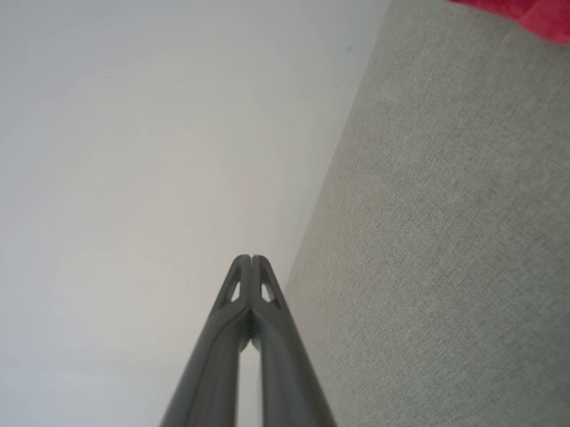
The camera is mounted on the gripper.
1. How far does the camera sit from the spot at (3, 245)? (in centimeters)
54.4cm.
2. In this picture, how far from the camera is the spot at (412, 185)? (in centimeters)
21.0cm.
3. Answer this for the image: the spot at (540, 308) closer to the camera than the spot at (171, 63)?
Yes.
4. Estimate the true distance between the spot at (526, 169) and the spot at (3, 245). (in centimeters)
81.7cm.
